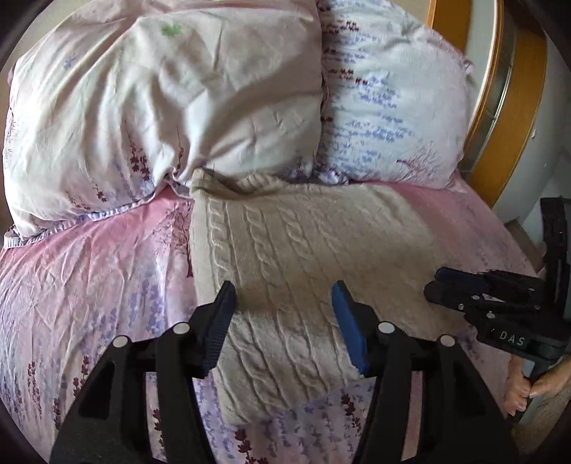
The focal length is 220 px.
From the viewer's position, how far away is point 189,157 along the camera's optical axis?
0.180 m

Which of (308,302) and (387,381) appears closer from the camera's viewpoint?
(387,381)

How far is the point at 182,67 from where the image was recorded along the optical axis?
0.123 meters

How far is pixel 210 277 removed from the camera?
12.5 cm

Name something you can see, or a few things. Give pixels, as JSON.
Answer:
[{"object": "wooden headboard", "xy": [514, 93]}, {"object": "pink floral bed sheet", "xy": [89, 286]}, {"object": "cream cable-knit sweater", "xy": [303, 257]}]

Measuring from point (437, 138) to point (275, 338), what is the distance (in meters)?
0.351

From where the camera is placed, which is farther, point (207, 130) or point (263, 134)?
point (263, 134)

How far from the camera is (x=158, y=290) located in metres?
0.147

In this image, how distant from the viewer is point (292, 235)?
0.516 feet

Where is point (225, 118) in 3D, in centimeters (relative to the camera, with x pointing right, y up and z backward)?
(-5.3, 10.1, -17.2)

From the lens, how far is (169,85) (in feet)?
0.416

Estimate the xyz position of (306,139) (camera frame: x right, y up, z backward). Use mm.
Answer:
(23, 104, -228)

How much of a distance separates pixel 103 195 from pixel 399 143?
1.226 ft

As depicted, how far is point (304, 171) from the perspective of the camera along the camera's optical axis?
0.247 meters

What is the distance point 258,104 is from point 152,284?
0.599 feet

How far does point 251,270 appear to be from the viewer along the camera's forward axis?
0.132 meters

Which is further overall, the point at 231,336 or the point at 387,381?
the point at 231,336

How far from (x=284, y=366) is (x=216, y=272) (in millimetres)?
67
